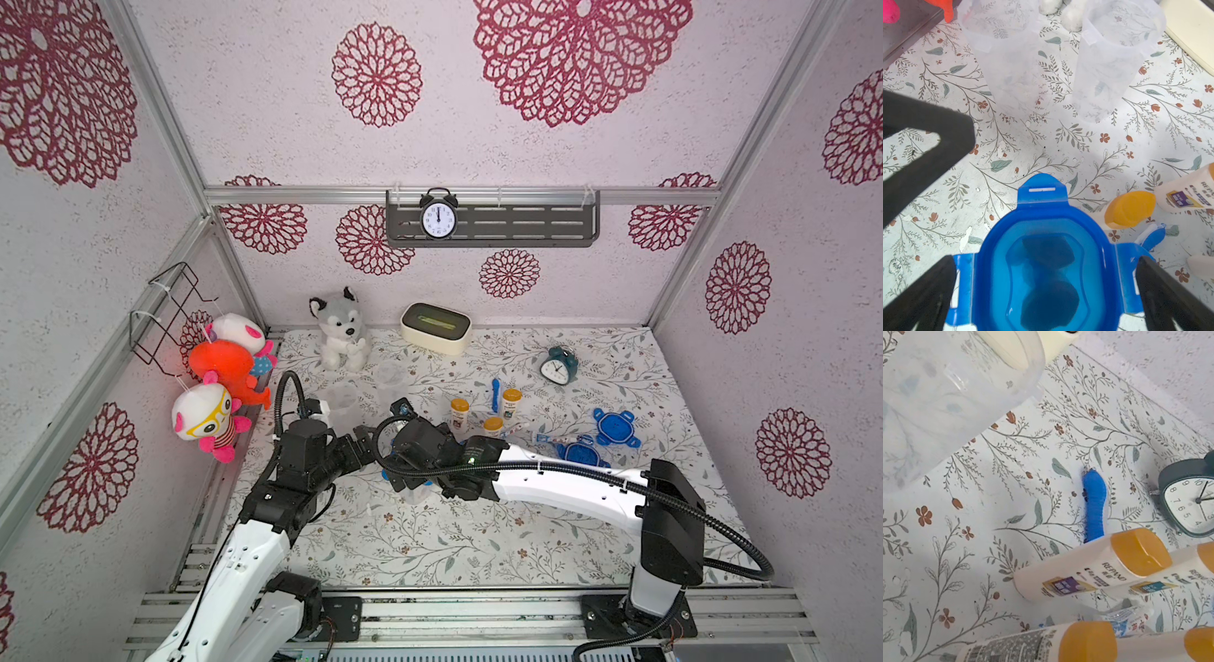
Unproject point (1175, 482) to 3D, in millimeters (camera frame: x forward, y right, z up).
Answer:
(588, 150, 15)

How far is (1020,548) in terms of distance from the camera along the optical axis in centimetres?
37.5

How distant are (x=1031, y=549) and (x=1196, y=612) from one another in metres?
0.280

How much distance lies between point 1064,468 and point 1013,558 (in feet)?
0.470

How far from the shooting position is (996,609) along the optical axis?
1.081 feet

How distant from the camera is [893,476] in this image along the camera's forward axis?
0.272 m

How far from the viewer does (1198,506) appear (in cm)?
59.9

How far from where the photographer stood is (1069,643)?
235 millimetres

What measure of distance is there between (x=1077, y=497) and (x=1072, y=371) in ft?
0.589

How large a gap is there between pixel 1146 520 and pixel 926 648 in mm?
365

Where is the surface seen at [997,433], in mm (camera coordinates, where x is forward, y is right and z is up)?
(412, -54, 60)

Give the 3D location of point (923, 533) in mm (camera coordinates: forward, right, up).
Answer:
(300, -98, -28)

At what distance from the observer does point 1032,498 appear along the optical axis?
41.3cm

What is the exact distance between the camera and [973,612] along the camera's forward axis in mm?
311

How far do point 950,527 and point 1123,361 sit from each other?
47.4cm

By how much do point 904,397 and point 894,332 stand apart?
166 mm

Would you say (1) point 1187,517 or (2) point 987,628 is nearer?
(2) point 987,628

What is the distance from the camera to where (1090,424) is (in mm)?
550

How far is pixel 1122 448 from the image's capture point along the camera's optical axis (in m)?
0.586
